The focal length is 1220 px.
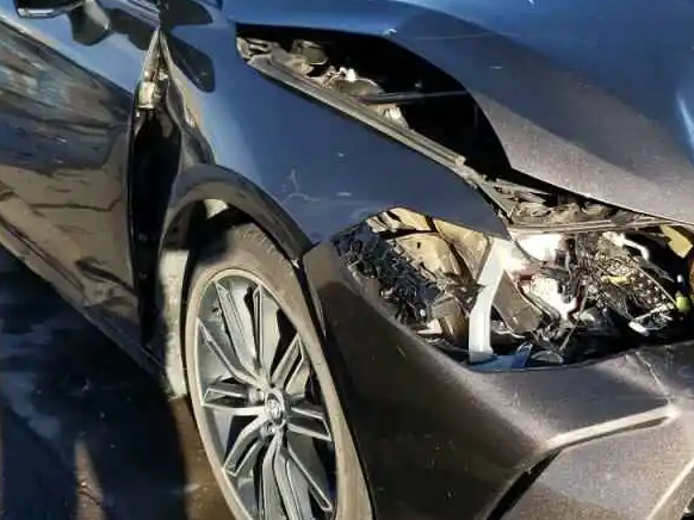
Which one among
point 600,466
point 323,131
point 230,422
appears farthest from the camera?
point 230,422

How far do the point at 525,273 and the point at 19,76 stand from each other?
183 centimetres

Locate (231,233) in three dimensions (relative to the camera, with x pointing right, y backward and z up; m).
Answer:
(-0.25, -2.72, 0.06)

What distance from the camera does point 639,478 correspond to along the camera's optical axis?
2012mm

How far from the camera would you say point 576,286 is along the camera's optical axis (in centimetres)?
227

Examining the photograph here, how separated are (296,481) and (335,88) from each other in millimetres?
905

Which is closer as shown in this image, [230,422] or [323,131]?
[323,131]

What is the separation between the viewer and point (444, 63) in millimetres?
2234

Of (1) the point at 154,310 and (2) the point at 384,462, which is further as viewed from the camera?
(1) the point at 154,310

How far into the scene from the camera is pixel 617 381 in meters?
2.03

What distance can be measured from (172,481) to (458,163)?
1477 millimetres

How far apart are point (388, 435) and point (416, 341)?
214 millimetres

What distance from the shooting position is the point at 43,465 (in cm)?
339

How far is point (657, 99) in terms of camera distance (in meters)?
2.19

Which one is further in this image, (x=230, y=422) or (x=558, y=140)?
(x=230, y=422)

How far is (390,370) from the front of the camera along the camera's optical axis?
2223 millimetres

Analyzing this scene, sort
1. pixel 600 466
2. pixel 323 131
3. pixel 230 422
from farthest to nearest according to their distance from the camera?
pixel 230 422 → pixel 323 131 → pixel 600 466

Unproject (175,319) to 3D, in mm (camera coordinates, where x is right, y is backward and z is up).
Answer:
(-421, -3070, -147)

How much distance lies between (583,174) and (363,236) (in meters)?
0.44

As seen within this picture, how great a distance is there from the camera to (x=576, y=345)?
7.14 ft

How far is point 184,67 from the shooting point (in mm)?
2793

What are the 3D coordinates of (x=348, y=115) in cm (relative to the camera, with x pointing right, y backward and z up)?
(0, -238, 28)

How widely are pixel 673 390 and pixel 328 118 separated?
866mm
